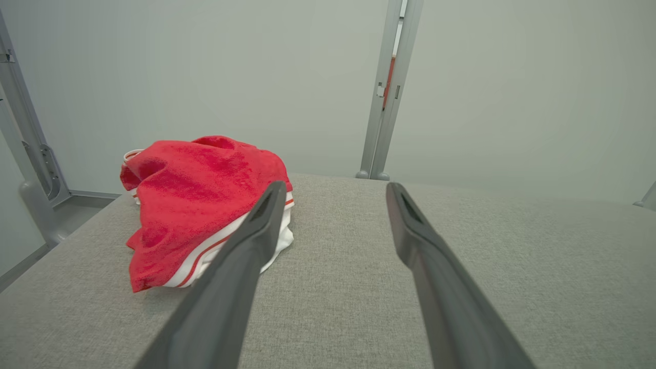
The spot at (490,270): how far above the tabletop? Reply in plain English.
It's 0.00 metres up.

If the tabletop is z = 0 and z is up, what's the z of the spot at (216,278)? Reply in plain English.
Its height is 0.15 metres.

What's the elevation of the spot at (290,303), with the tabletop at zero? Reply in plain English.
Its height is 0.00 metres.

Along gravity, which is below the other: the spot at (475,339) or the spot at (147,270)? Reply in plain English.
It's the spot at (147,270).

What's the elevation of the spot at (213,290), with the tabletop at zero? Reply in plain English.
Its height is 0.15 metres.

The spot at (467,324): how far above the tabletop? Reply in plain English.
Its height is 0.16 metres.

